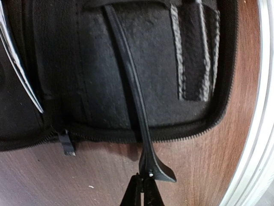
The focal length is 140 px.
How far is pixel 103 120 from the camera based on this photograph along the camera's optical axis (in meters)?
0.082

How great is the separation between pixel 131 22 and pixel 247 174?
8.33 inches

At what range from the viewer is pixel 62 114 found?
0.250 ft

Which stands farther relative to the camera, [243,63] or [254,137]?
[254,137]

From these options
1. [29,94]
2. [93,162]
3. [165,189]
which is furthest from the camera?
[165,189]

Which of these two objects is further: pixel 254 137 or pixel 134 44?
pixel 254 137

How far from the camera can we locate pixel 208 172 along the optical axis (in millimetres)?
125

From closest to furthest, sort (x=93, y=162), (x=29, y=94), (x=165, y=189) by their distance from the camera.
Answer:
(x=29, y=94) < (x=93, y=162) < (x=165, y=189)

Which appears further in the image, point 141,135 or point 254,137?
point 254,137

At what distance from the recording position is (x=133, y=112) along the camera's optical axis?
83 millimetres

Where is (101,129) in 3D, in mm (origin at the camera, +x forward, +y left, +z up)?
(83, 23, -13)

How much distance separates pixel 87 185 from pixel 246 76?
164mm

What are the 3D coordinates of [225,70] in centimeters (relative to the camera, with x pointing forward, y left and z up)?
(7.5, -5.1, 2.2)

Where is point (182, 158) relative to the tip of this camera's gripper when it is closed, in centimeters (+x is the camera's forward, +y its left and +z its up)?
(1.8, -3.4, 1.0)

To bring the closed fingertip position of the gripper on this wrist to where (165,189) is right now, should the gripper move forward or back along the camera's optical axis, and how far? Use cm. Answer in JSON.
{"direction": "forward", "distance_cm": 3.3}

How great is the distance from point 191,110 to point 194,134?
1.6cm

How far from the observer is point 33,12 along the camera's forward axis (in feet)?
0.168

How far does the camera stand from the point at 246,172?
139mm

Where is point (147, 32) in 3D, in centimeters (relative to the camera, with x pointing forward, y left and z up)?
(6.7, -0.3, 3.8)

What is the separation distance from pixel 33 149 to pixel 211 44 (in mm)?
147

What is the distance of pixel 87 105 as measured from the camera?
0.077 m

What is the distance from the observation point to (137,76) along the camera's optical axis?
7.5 cm

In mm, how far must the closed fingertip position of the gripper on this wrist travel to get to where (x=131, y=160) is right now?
19

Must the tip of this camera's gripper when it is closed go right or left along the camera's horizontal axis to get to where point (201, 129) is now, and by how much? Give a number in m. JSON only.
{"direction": "right", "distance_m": 0.039}

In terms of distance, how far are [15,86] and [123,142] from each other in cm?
7.9

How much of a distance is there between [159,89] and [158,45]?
0.079 ft

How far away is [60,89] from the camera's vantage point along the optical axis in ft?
0.235
